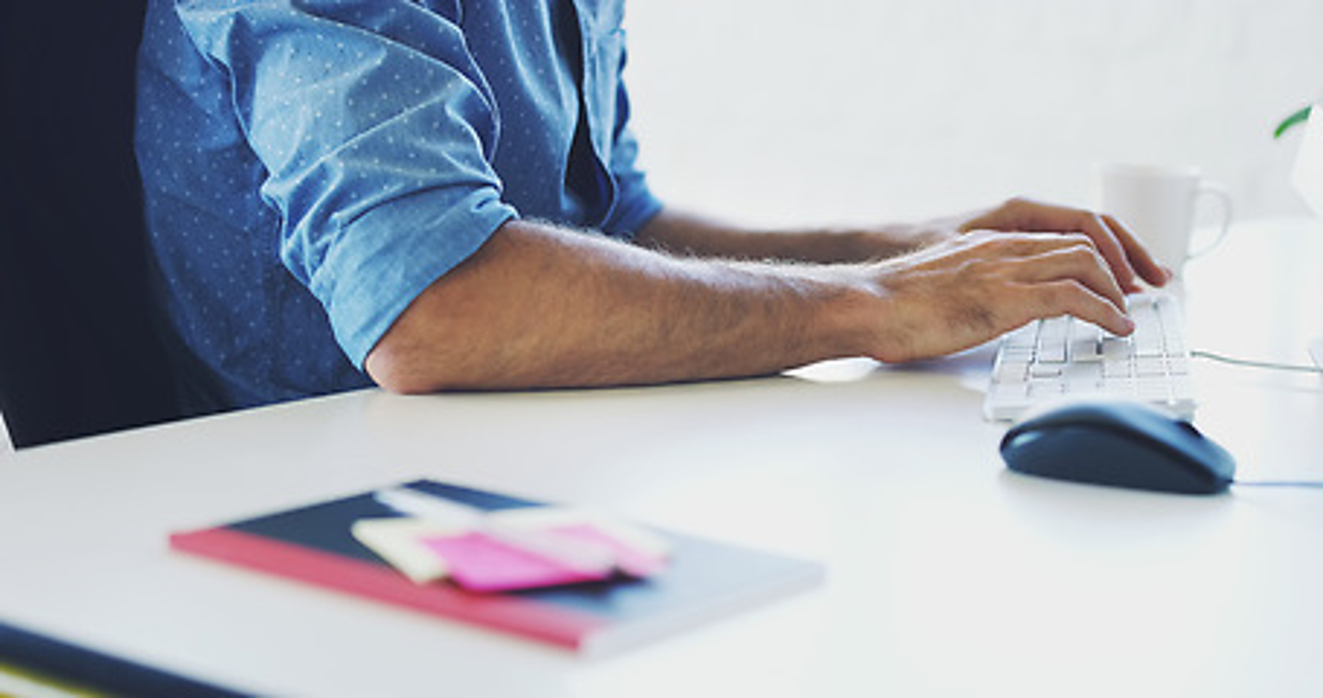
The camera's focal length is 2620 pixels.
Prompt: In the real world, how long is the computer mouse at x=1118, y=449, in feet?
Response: 0.3 ft

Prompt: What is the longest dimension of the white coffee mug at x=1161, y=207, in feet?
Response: 0.3 ft

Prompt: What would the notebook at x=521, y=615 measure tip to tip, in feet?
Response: 0.8 ft

